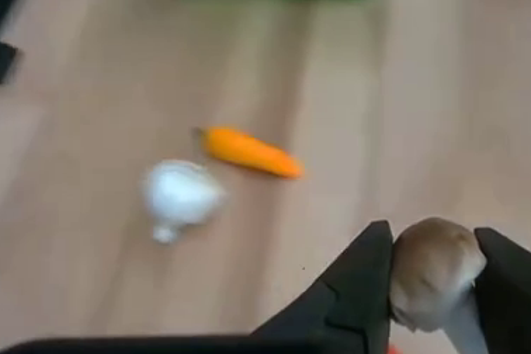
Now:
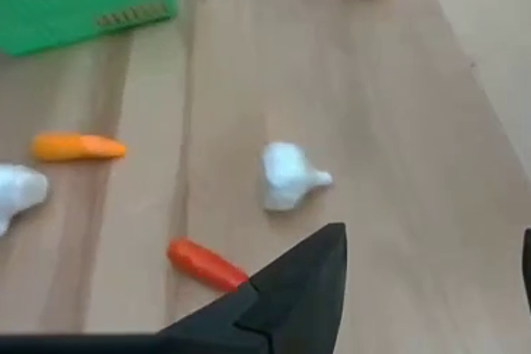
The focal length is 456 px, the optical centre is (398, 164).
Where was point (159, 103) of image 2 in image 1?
[341, 115]
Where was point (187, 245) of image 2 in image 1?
hidden
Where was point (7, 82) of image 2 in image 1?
[174, 26]
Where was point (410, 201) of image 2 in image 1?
out of view
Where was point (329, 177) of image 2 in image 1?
hidden
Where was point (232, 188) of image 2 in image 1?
hidden
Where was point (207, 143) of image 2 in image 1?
[391, 192]
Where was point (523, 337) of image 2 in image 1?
out of view
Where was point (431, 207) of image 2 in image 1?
out of view
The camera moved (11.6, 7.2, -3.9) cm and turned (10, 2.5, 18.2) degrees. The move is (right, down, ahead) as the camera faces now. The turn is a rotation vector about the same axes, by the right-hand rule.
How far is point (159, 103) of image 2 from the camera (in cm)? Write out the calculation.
Match in image 1: (341, 115)
Lens distortion: small
Without the rotation = (341, 115) rotated by (-10, -2.5, -18.2) degrees = (321, 217)
Shift in x = 321 - 159 = 162 px
Pixels from centre = 321 - 398 = -77 px
Depth = (focal length * move right - pixels from centre * move ahead) / shift = (456 * 11.6 - (-77) * (-3.9)) / 162 = (5289.6 - 300.3) / 162 = 4989.3 / 162 = 30.8 cm
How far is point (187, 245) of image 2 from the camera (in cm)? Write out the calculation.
Match in image 1: hidden, so can't triangulate
Estimated depth ~ 22.6 cm
